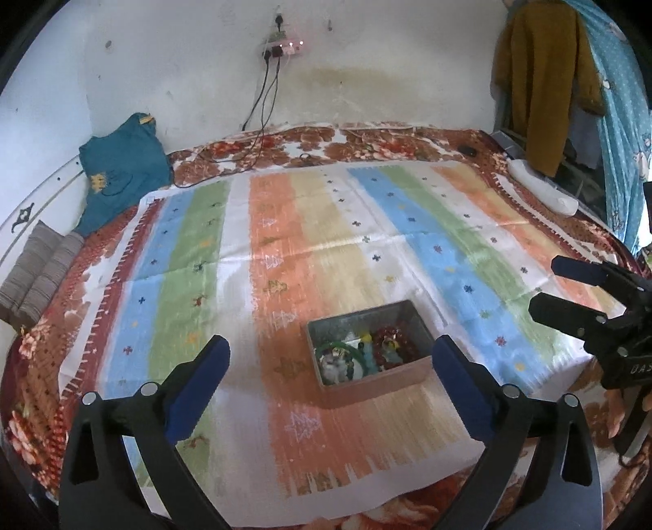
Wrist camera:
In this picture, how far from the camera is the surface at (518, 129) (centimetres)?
I'd estimate 87.0 centimetres.
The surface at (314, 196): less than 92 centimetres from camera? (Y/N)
Y
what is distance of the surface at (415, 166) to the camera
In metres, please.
It's 0.849 metres away.
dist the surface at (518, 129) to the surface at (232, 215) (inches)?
My estimate is 54.7 inches.
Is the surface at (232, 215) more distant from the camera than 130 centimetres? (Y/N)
N
